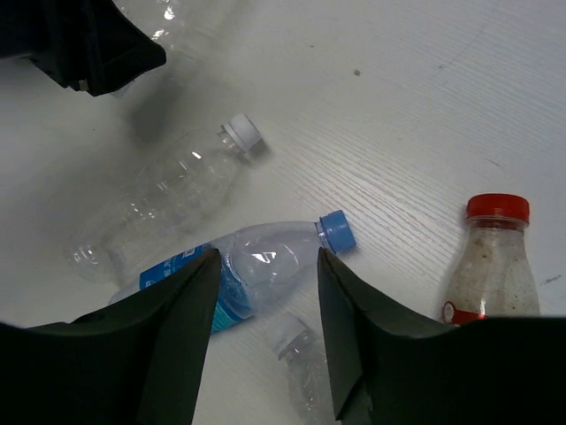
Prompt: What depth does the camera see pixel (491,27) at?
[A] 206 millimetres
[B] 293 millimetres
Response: [B]

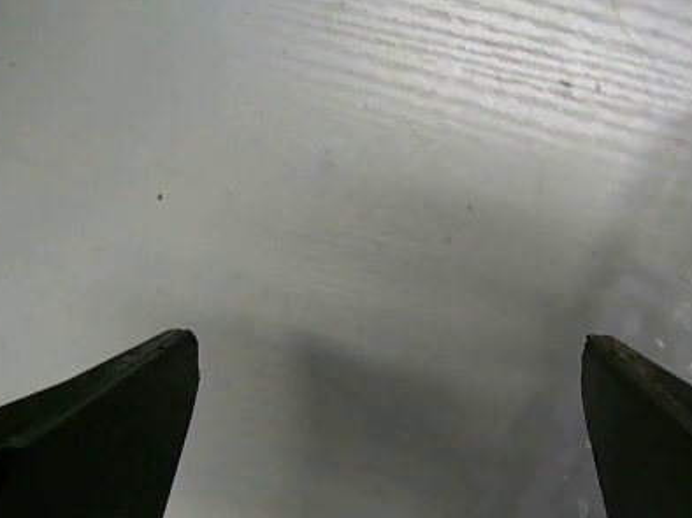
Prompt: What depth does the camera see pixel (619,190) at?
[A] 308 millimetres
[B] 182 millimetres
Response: [B]

